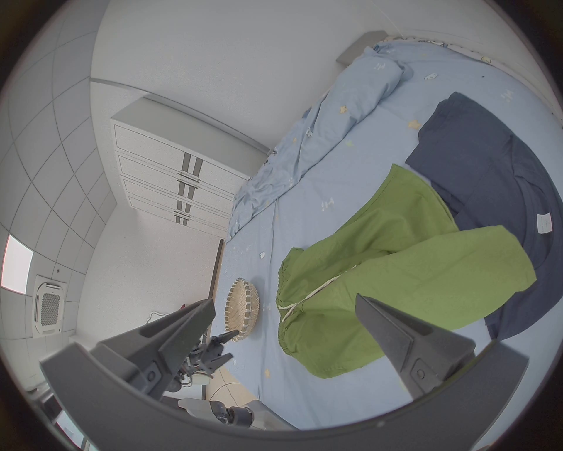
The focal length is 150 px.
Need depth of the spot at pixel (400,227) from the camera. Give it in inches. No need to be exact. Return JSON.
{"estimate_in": 8}
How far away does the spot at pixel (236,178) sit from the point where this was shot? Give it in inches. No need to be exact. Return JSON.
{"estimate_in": 55}
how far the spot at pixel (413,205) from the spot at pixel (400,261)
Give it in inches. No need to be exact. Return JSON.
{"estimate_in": 5}
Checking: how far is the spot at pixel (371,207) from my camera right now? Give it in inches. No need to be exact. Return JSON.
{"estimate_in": 13}
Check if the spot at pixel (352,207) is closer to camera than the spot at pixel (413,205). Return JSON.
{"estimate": false}
